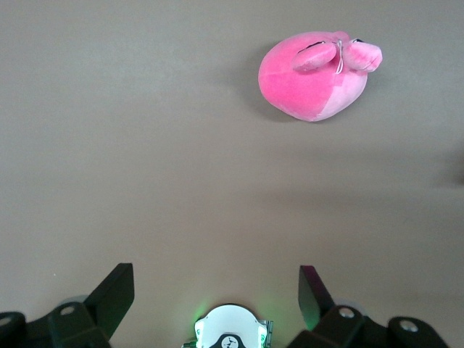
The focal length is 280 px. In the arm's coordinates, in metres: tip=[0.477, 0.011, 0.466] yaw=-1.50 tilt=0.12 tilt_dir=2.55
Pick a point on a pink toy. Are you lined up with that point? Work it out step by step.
Pink toy: at (313, 74)
Where the gripper would land: (244, 167)
Offset right in the image ≈ 0.112 m
Offset up in the image ≈ 0.164 m
Image right, in the arm's axes = (cos(yaw), sin(yaw)) = (cos(-1.50), sin(-1.50)) = (0.071, -0.997)
Image up, in the arm's axes = (-sin(yaw), cos(yaw)) = (0.997, 0.071)
Move = offset right · image right + offset up · image up = 0.112 · (0.071, -0.997) + 0.164 · (0.997, 0.071) = (0.171, -0.100) m
New position = tip + move = (0.477, 0.011) + (0.171, -0.100) = (0.648, -0.089) m
Distance to move = √(0.171² + (-0.100)²) = 0.198 m
Lined up (within 0.02 m)? 0.198 ≥ 0.02, so no
